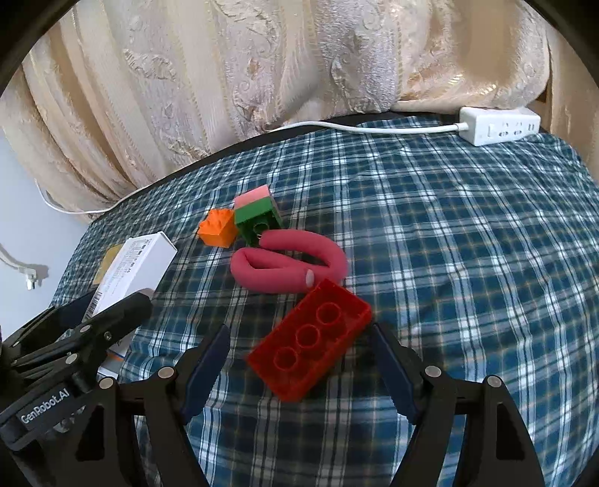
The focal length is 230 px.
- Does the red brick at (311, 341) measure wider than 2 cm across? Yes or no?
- Yes
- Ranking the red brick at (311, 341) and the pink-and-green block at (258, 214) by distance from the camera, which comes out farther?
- The farther one is the pink-and-green block.
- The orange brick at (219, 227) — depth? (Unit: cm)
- It's 19.4 cm away.
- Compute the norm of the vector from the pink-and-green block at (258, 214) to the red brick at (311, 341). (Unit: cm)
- ~9.9 cm
